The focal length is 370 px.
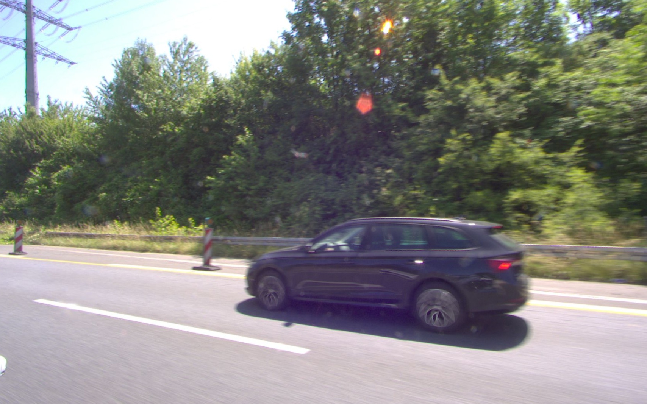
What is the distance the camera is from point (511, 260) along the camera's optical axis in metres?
4.40

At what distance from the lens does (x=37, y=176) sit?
1396 inches

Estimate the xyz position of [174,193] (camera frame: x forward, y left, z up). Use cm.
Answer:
(2427, 956, 51)

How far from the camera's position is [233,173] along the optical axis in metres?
20.5

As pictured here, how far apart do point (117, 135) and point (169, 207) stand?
9.09m

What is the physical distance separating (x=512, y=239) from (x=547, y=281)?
2.04 ft

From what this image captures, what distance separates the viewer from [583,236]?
31.3 ft

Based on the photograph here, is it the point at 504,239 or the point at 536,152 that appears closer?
the point at 504,239

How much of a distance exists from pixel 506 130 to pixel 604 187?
13.5ft

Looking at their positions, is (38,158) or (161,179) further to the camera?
(38,158)

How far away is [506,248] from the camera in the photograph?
447 centimetres

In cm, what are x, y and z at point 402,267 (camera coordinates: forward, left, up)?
(496, -106, -85)

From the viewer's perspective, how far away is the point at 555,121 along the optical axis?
1324cm

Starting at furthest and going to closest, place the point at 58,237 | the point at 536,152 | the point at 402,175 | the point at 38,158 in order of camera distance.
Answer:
the point at 38,158 → the point at 58,237 → the point at 402,175 → the point at 536,152

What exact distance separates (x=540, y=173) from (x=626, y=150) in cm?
349

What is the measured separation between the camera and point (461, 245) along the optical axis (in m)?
4.79

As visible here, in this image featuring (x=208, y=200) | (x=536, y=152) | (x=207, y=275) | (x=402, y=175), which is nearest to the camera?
(x=207, y=275)

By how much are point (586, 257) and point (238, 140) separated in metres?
19.4

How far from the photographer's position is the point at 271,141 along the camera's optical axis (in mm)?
21733

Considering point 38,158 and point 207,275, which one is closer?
point 207,275

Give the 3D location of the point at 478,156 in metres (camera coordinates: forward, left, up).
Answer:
(13.40, -5.65, 1.60)

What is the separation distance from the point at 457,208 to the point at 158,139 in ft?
79.3

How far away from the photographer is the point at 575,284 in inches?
321
